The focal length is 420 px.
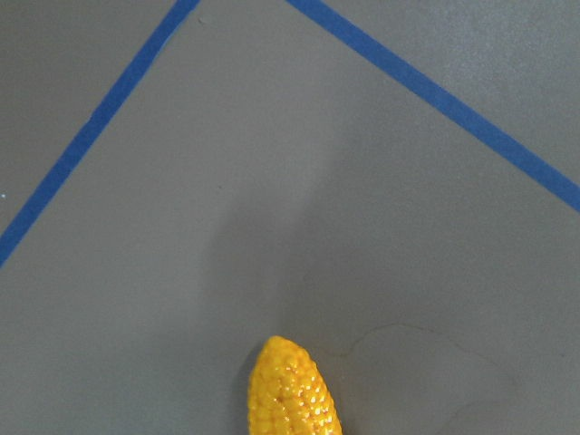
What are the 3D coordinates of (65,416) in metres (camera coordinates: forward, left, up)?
(0.220, 0.119, -0.106)

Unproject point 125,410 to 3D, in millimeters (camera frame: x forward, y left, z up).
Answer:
(219, 86, -102)

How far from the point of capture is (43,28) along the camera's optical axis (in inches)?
8.57

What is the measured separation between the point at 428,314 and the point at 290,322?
0.070 m

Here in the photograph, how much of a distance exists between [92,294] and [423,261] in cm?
17.2

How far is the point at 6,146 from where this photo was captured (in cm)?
21.9

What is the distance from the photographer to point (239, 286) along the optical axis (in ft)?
0.706

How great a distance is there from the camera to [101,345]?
21.9cm

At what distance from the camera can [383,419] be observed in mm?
212

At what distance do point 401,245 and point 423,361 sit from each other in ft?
0.196

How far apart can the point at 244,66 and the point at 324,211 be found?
0.085m

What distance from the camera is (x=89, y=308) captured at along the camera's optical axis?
8.62 inches

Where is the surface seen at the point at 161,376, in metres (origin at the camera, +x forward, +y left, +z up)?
(0.218, 0.067, -0.084)

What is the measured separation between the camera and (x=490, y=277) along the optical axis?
0.687 ft

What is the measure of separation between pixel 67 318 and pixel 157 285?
5.1 cm

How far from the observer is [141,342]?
0.218 meters

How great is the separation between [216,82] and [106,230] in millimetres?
96

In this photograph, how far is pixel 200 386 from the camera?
0.217m
